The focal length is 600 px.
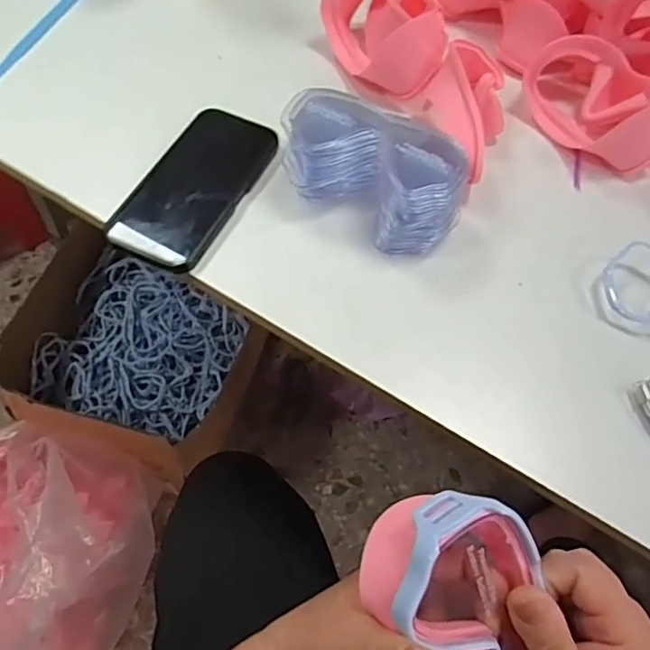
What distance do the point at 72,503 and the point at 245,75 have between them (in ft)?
1.894

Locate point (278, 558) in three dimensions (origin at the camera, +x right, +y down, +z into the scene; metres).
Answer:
(-0.050, 0.252, 0.649)

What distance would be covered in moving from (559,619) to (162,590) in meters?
0.444

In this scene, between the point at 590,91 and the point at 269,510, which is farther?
the point at 269,510

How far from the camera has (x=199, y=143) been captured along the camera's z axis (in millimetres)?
522

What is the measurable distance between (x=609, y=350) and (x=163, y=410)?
0.827m

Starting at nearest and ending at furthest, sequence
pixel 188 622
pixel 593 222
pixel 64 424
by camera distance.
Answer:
pixel 593 222 < pixel 188 622 < pixel 64 424

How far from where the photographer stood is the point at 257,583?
632mm

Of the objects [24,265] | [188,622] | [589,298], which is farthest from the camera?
[24,265]

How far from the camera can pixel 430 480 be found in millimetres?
1194

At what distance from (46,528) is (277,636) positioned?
0.505 m

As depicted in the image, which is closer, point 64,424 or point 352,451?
point 64,424

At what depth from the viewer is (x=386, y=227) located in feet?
1.543

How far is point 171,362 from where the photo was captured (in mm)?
1104

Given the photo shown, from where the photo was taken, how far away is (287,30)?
2.069 ft

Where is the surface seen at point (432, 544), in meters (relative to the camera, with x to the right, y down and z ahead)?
(0.048, 0.098, 0.266)

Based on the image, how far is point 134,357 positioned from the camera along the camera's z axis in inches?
43.11

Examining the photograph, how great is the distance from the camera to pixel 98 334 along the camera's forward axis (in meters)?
1.106

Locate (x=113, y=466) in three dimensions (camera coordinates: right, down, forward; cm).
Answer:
(-33.8, 22.6, 95.8)

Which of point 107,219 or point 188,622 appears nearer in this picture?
point 107,219

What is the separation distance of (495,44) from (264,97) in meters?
0.256

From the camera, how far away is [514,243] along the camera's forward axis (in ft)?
1.609

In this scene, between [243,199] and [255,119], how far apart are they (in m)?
0.085
